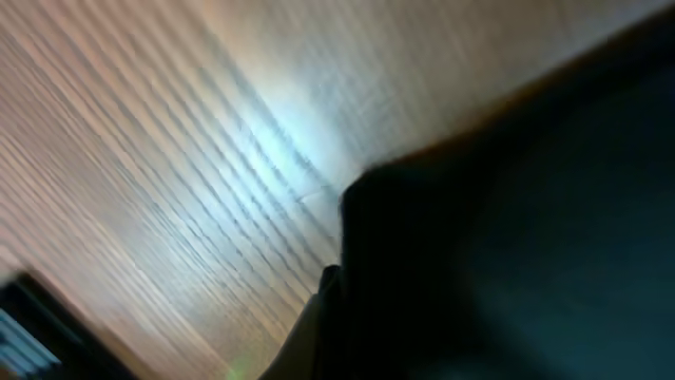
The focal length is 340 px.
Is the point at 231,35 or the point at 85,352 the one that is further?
the point at 85,352

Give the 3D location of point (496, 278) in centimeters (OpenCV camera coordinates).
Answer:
(4.6, 2.6, 10.0)

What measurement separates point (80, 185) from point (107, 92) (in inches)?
1.94

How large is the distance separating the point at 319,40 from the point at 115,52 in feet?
0.219

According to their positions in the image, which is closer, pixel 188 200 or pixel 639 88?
pixel 639 88

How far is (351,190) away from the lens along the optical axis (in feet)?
0.335

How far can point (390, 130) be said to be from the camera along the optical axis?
9.1cm

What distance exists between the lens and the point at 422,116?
0.087m

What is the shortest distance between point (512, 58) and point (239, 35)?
0.223 feet

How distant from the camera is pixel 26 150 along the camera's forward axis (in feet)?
0.454

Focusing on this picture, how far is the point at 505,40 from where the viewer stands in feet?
0.246

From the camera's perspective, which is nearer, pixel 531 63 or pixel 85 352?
pixel 531 63

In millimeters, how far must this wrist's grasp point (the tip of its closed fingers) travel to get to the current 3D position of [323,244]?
26

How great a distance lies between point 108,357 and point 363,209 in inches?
7.83

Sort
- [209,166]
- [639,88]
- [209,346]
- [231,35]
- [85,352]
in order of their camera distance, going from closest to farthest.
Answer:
[639,88] → [231,35] → [209,166] → [209,346] → [85,352]

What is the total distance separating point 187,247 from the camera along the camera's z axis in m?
0.137

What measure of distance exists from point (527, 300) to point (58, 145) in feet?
0.572

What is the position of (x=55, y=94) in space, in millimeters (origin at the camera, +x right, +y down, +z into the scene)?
(-100, -34, 120)

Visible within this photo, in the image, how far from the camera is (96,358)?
0.197 metres

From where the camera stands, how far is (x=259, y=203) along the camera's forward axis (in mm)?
116

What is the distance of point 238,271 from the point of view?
0.442ft

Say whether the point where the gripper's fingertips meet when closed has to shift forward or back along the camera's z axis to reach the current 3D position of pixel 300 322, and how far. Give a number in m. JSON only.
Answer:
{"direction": "back", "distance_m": 0.019}

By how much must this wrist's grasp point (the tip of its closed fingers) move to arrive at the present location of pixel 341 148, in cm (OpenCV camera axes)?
(0.2, -4.6, 0.2)

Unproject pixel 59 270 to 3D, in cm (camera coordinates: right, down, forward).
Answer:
(-14.4, 4.1, 17.5)

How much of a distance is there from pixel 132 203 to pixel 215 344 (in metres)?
0.078

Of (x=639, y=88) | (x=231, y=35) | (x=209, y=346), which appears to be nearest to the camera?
(x=639, y=88)

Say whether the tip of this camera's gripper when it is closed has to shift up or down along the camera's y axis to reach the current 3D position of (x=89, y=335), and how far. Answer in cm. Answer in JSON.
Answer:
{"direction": "down", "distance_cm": 5.0}
